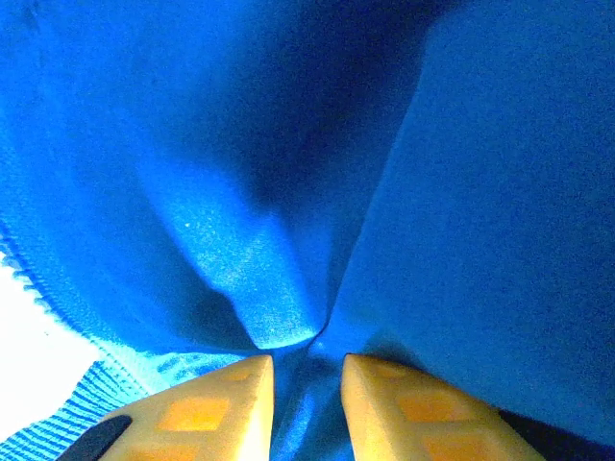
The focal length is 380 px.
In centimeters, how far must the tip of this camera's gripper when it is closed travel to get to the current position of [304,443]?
2.9

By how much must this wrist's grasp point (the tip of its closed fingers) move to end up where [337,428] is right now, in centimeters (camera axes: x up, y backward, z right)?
(-1.8, -0.7, 0.6)

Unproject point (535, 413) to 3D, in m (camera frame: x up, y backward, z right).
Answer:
(-0.031, -0.062, 0.038)

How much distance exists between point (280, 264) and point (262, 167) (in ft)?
0.084

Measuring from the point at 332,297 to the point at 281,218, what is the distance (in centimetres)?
2.5

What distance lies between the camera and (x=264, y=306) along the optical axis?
0.103 metres

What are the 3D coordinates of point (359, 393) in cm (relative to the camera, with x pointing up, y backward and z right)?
(-3.5, -7.9, 1.1)

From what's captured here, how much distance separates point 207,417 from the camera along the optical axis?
0.067m

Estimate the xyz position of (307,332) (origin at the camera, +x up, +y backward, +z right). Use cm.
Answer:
(-2.8, -10.3, -0.1)

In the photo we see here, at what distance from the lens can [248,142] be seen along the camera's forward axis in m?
0.092

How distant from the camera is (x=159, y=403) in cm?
6.8

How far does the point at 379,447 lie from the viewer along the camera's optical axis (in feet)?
0.208

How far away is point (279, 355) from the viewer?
10.7 cm

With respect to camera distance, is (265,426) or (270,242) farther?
(270,242)

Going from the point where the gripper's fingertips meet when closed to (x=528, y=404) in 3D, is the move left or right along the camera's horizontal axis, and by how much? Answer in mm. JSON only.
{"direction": "right", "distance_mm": 36}

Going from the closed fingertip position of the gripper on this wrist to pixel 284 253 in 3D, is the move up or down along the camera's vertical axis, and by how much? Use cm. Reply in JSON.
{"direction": "up", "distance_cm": 3.0}

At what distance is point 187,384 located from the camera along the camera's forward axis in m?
0.075

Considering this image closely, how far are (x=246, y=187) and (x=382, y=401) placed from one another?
59mm

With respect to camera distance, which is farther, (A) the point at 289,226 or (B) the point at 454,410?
(A) the point at 289,226

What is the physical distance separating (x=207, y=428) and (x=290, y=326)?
0.138ft

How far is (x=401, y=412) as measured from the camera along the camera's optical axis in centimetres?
6.6

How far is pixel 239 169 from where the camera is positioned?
0.095 meters

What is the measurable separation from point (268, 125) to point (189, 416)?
0.212 ft

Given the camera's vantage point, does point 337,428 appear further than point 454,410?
Yes

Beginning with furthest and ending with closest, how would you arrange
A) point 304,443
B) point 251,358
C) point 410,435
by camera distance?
point 304,443 → point 251,358 → point 410,435

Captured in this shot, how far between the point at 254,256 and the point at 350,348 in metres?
0.035

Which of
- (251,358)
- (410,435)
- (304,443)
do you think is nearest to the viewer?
(410,435)
